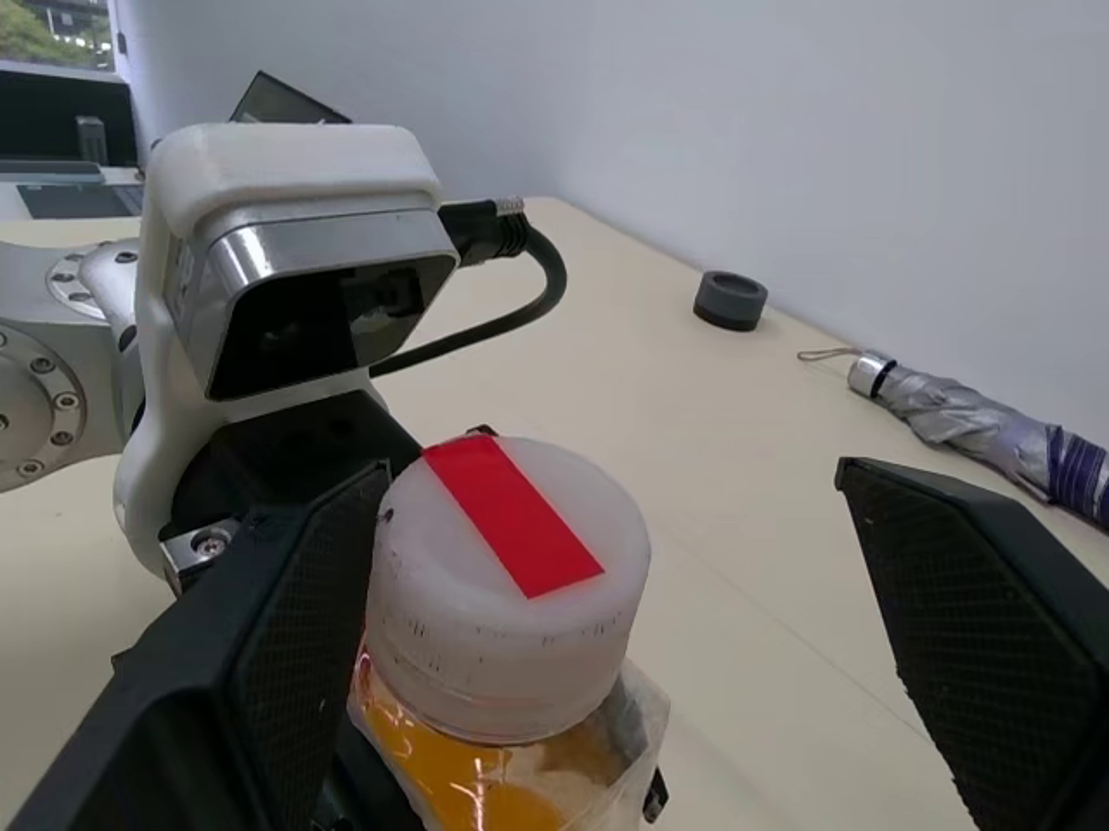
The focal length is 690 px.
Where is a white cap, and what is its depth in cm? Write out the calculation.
Location: (498, 667)
Edge pixels: (373, 569), (634, 613)
Apparent span = √((634 - 373)² + (613 - 569)²) = 265 px
Actual span ≈ 3.6 cm
Distance from the camera = focal length × actual span / apparent span = 690 × 3.6 / 265 = 9.4 cm
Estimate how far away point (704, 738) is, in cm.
26.8
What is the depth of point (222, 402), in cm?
13.5
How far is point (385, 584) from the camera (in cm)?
9.2
